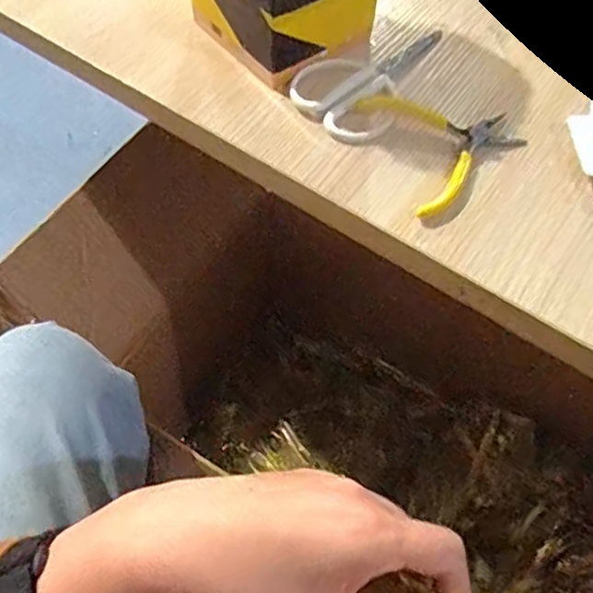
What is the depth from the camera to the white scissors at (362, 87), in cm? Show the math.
Edges: (292, 80), (438, 42)
Physical size parallel to the image plane ≈ 11.3 cm
Size in pixels = √((438 - 292)² + (80 - 42)²) = 151 px
Focal length ≈ 610 px
Depth = focal length × physical size / size in pixels = 610 × 11.3 / 151 = 45.6 cm
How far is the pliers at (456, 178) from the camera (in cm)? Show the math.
Edges: (367, 95), (438, 215)
Physical size parallel to the image plane ≈ 9.7 cm
Size in pixels = √((438 - 367)² + (215 - 95)²) = 139 px
Depth = focal length × physical size / size in pixels = 610 × 9.7 / 139 = 42.6 cm
